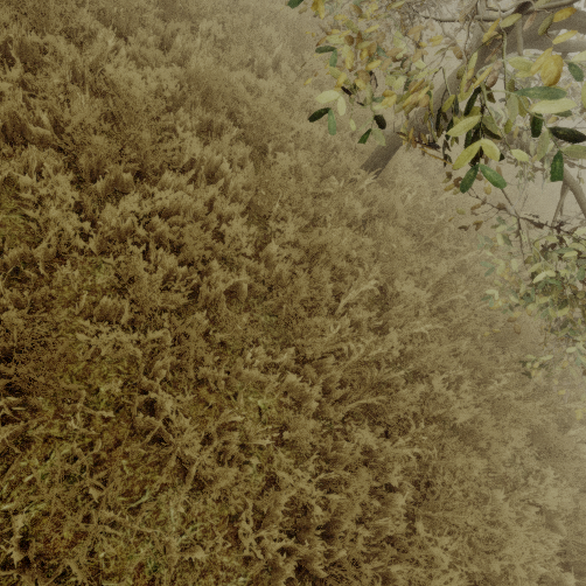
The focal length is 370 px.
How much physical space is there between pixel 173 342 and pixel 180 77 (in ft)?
12.9

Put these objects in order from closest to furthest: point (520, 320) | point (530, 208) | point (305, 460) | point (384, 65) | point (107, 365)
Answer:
point (384, 65) < point (107, 365) < point (305, 460) < point (520, 320) < point (530, 208)

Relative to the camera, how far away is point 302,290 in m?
3.86

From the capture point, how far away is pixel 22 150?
12.6ft

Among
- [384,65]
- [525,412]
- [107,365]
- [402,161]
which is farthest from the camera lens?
[402,161]

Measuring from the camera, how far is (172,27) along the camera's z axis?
5.53 m

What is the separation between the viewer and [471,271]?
6235 mm

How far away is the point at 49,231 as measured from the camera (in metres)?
3.34

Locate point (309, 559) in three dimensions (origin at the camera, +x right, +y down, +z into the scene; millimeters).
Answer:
(145, 2179, 3077)

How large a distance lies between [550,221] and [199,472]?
10.2 metres

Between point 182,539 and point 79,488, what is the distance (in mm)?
854

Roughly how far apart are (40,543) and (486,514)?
13.3 feet

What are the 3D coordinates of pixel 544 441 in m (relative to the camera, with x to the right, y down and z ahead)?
(3.49, 2.06, 5.11)

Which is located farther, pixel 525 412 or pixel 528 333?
pixel 528 333

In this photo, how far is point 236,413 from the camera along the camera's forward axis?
3283 mm

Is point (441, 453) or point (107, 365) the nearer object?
point (107, 365)

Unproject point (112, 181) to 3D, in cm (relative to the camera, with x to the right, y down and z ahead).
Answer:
(-188, -117, 395)

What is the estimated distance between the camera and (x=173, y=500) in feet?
9.57

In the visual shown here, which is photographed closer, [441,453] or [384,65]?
[384,65]

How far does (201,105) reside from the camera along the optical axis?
511 cm

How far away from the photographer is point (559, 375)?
19.0ft

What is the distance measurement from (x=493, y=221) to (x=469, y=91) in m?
6.61

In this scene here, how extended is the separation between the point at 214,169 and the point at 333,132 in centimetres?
321
